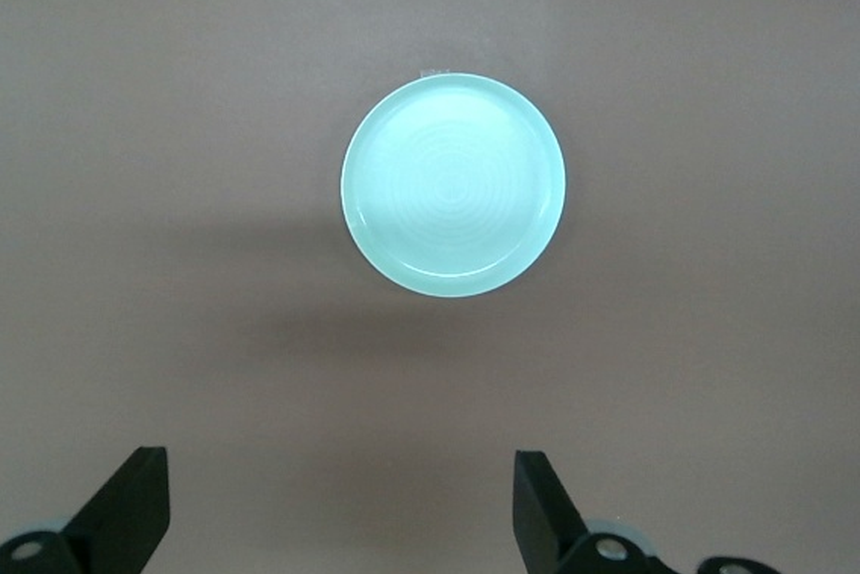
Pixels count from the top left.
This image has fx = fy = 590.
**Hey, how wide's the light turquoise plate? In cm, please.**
Roughly 18.6 centimeters.

